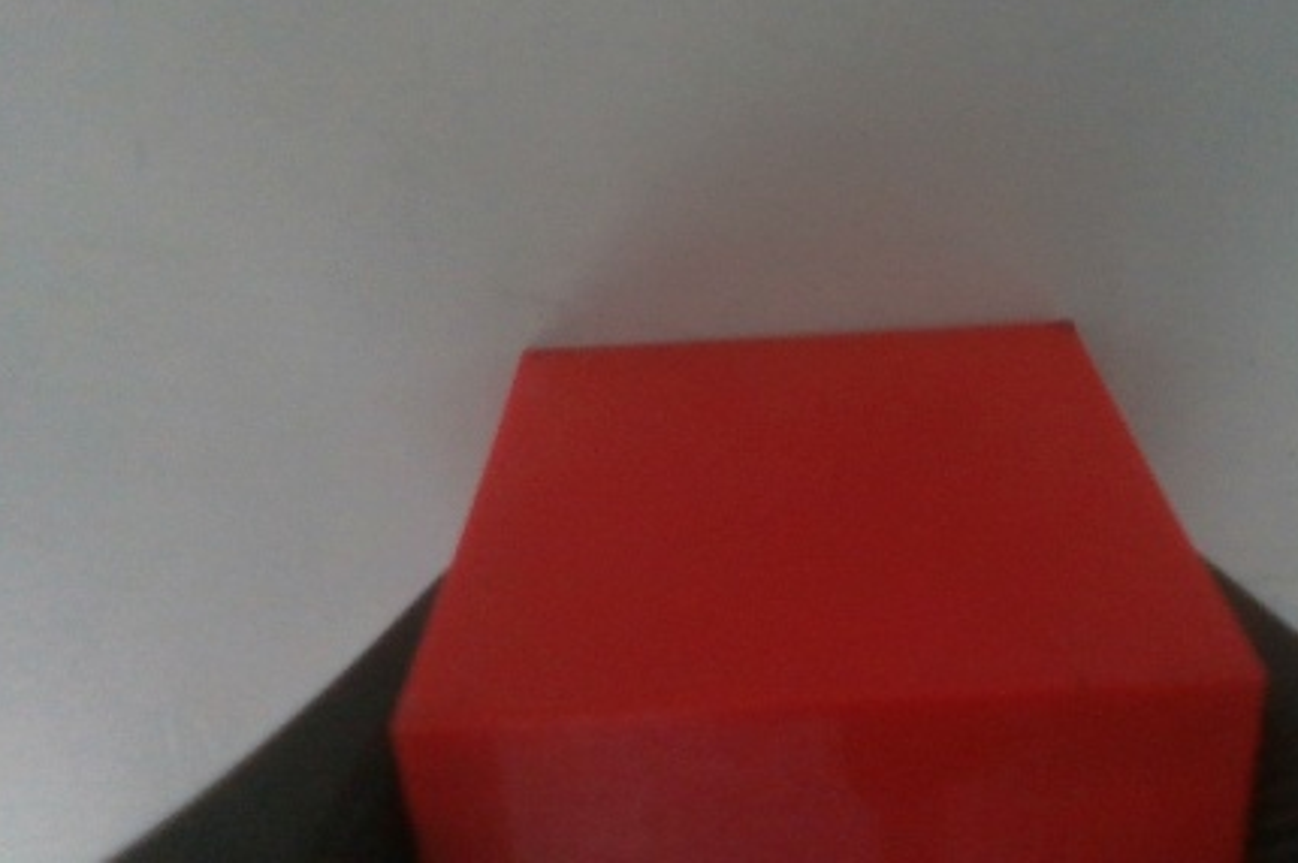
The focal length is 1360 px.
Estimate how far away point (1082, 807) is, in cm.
8.7
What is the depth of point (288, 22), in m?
0.11
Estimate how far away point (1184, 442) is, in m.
0.13
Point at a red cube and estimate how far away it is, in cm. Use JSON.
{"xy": [831, 635], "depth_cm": 8.8}
